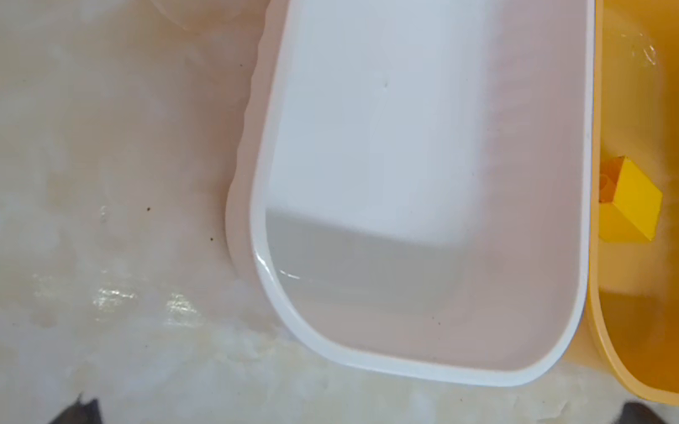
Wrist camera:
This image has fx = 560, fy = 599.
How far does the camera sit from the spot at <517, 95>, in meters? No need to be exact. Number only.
0.31

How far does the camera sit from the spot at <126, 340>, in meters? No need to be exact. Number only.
0.23

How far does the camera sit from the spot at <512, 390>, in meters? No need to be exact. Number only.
0.32

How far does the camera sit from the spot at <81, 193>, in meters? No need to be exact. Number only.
0.22

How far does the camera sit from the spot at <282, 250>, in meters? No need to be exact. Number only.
0.26

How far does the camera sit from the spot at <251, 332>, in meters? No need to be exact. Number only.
0.25

